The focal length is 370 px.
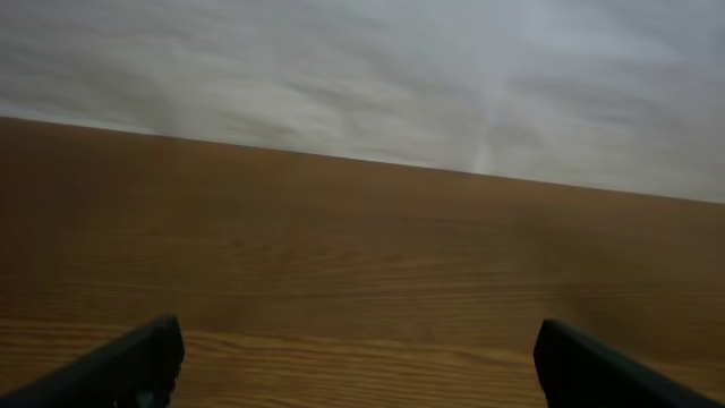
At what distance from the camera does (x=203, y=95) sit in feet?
1.91

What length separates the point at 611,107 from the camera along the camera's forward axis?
0.61 metres

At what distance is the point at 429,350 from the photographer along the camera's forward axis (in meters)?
0.31

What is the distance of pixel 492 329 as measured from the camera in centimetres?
34.1

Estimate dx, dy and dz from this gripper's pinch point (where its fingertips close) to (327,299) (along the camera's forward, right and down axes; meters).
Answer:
(0.248, -0.025, 0.053)

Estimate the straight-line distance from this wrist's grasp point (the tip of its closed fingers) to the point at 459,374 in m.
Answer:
0.24

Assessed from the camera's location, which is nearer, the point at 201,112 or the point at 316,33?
the point at 316,33

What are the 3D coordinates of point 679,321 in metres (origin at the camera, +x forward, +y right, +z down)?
(0.388, 0.346, 0.124)

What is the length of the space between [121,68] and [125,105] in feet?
0.19

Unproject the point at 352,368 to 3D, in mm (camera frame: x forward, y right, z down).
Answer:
(284, -1, 127)

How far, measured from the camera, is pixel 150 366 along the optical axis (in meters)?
0.09

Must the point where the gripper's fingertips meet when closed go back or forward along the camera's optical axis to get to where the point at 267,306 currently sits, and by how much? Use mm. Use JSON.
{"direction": "forward", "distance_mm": 230}

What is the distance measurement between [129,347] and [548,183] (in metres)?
0.73

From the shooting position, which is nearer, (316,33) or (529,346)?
(529,346)

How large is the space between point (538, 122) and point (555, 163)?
9.0cm

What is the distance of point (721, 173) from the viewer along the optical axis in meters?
0.68

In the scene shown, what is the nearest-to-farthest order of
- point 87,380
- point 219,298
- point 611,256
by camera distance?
point 87,380 → point 219,298 → point 611,256

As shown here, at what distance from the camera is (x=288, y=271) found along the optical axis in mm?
371

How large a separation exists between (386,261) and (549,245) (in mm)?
238

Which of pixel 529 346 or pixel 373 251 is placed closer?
pixel 529 346

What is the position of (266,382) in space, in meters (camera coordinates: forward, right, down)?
(0.265, -0.063, 0.129)

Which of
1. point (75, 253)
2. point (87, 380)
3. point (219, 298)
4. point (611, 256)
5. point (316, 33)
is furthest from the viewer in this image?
point (316, 33)

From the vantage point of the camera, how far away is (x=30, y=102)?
573mm

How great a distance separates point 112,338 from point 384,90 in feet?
1.58

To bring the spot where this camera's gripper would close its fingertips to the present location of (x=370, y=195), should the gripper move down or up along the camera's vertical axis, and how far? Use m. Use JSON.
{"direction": "up", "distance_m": 0.050}

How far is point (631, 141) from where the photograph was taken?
64.0cm

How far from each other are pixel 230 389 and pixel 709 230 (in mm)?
755
